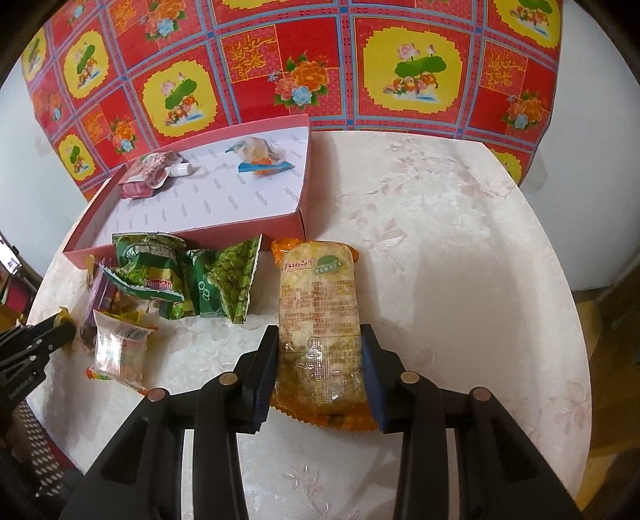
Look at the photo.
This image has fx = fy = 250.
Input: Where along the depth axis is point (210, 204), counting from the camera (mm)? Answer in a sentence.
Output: That's 204 mm.
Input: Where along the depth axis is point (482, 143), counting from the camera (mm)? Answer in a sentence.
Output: That's 251 mm.
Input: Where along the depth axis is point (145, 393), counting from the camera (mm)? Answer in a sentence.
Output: That's 108 mm.
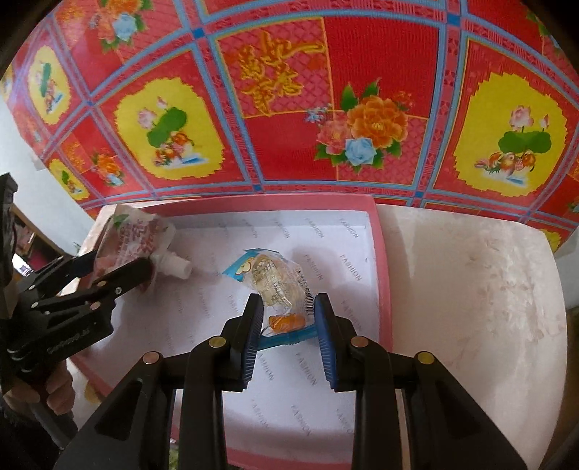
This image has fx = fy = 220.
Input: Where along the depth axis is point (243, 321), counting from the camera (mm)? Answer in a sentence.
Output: That's 90 mm.
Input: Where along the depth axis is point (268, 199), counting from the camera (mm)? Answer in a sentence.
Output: That's 164 mm.
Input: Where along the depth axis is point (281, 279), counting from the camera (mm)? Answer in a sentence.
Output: That's 115 mm.
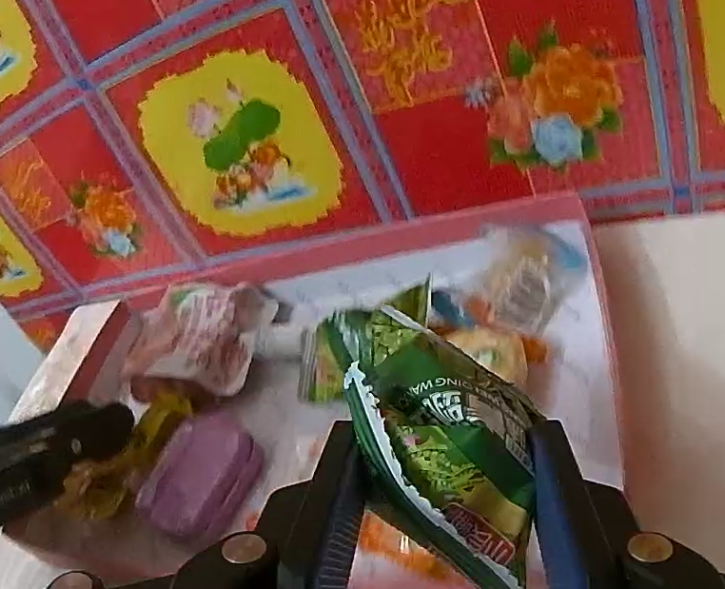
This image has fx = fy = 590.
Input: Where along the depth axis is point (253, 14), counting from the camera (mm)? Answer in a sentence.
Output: That's 247 mm.
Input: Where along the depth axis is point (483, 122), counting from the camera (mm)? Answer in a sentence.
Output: That's 257 mm.
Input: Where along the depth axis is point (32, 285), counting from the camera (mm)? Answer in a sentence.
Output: That's 456 mm.
